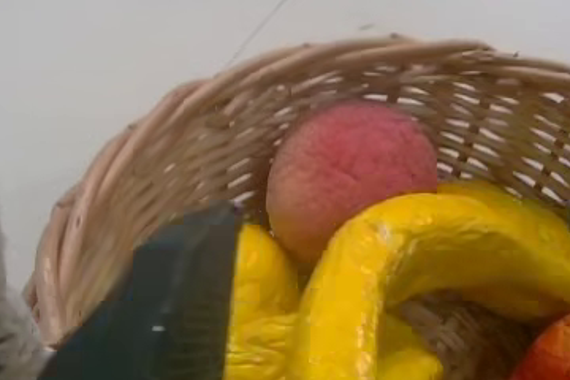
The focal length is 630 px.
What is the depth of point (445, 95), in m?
0.228
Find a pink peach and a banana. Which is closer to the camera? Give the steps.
Pink peach: at (345, 167), depth ≈ 21.1 cm
Banana: at (369, 334), depth ≈ 14.8 cm
Depths: 14.8 < 21.1
Closer to the camera: banana
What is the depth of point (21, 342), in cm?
10.4
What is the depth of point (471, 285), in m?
0.199
